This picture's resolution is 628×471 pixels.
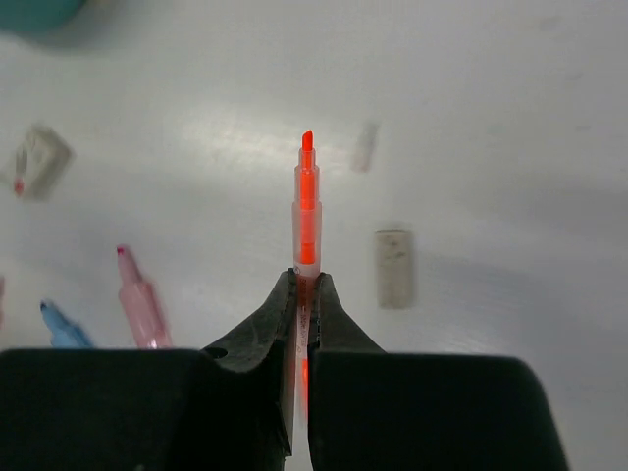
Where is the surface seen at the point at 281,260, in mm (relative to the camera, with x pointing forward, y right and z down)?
(283, -30, 20)

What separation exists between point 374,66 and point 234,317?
0.208 meters

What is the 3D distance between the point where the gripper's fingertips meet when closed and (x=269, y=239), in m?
0.138

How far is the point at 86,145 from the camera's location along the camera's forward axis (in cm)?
30.5

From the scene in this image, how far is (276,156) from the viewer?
0.273 m

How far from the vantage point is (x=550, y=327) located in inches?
9.82

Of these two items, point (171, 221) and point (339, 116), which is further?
point (171, 221)

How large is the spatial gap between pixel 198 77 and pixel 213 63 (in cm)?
1.5

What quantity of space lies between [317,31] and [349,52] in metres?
0.026

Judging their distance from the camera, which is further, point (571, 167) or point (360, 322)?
point (360, 322)

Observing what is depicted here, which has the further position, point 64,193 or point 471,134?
point 64,193

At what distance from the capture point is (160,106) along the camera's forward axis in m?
0.287

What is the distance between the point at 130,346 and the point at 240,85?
232 millimetres

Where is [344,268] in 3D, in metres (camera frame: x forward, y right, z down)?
(0.273, 0.016, 0.025)

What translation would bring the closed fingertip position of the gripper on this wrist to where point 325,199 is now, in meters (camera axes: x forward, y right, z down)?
(0.120, 0.008, -0.042)

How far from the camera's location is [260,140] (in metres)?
0.274

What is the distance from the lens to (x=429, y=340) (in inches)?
10.55

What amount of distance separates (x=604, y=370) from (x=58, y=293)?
1.387 ft

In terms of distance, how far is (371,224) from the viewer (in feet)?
0.870

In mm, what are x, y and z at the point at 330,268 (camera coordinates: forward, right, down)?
(276, 5, 25)

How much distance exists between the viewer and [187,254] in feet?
0.980

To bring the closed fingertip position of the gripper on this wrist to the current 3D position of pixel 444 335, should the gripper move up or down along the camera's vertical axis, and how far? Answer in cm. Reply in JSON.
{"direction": "down", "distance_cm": 5.2}

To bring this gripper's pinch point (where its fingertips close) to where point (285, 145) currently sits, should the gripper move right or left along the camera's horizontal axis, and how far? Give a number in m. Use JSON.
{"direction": "left", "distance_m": 0.020}

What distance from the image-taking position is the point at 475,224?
251mm

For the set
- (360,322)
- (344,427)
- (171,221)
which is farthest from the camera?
(171,221)

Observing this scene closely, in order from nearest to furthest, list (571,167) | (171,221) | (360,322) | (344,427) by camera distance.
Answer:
(344,427), (571,167), (360,322), (171,221)

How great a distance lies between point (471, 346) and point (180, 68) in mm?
286
